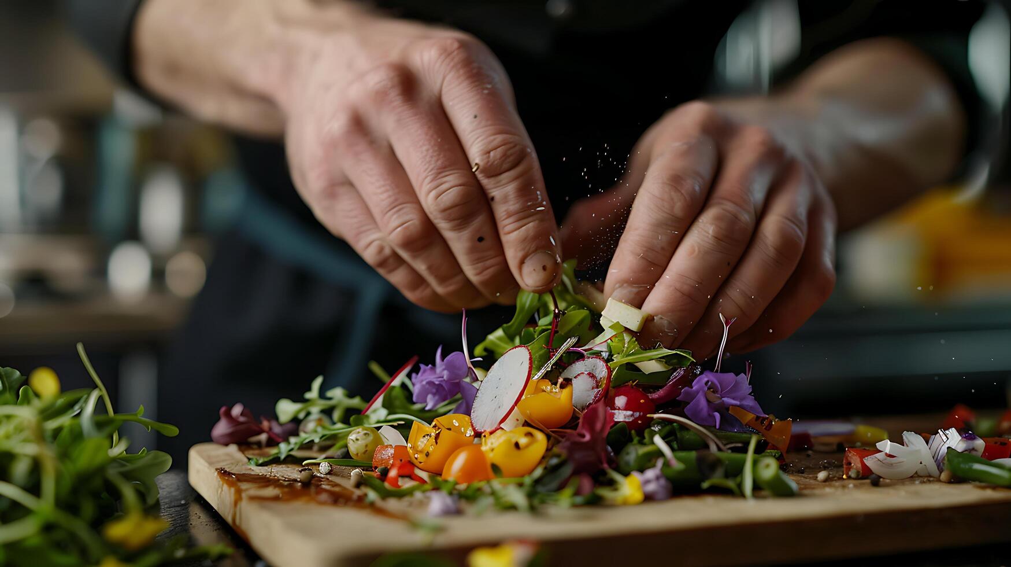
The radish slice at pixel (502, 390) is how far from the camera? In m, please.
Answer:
about 0.545 meters
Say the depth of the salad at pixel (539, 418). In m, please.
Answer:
about 0.536 meters
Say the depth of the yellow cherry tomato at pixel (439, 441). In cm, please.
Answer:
about 53.3 centimeters
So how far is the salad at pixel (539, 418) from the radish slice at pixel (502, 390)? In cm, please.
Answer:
about 2.1 centimeters
